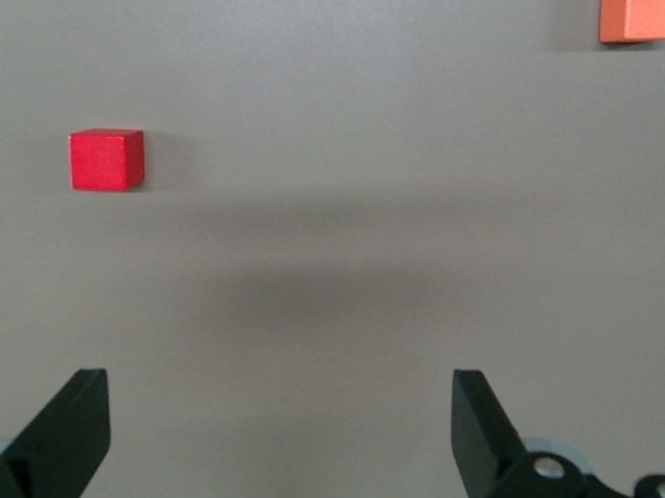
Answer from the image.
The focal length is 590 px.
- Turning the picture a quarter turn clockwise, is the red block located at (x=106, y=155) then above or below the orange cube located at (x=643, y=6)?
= above
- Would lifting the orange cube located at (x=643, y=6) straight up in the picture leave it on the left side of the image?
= no
